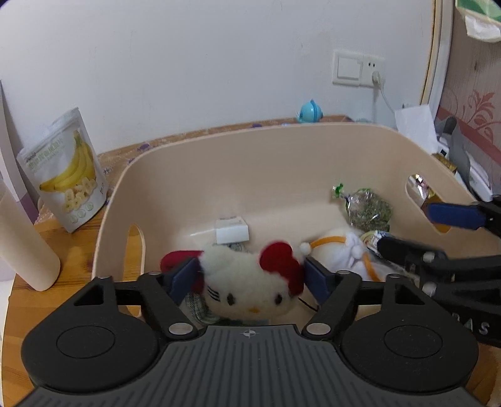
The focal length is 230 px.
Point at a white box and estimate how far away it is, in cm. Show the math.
Pixel: (232, 232)
Opposite edges: (214, 232), (248, 229)
Span in the image = sqrt((248 - 214)^2 + (232 - 229)^2) = 34 px
Physical span: about 3.2 cm
Distance = focal length * physical span / span in the image = 230 * 3.2 / 34 = 21.6 cm
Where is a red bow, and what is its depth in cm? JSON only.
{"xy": [282, 264], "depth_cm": 12.9}
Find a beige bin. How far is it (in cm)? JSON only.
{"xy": [282, 150], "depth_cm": 23.4}
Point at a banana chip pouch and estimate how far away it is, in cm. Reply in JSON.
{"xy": [69, 175], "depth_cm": 25.4}
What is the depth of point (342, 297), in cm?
7.8
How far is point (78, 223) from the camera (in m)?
0.282
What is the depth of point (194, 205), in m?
0.249
